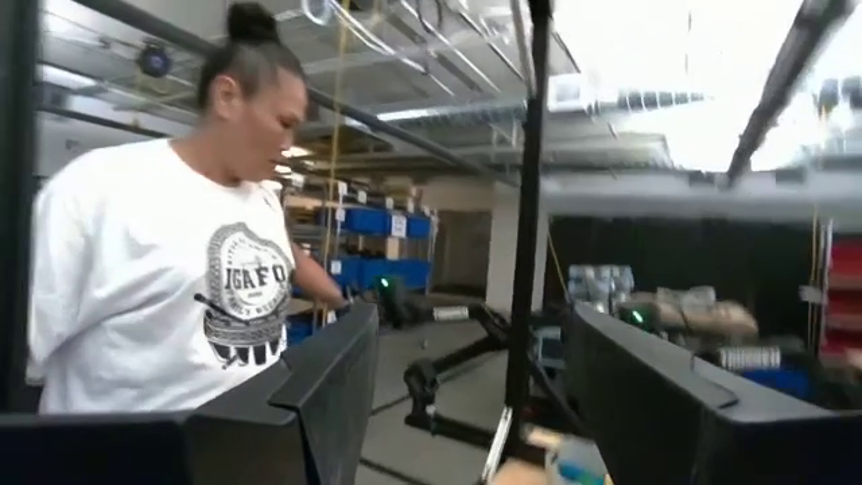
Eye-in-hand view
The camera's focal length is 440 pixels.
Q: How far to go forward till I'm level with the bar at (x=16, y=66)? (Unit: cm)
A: 19.0 centimeters.
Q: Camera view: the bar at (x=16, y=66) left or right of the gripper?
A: Left.
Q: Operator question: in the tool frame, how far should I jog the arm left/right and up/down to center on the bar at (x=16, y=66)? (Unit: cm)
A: Left 26.7 centimeters and up 6.5 centimeters.
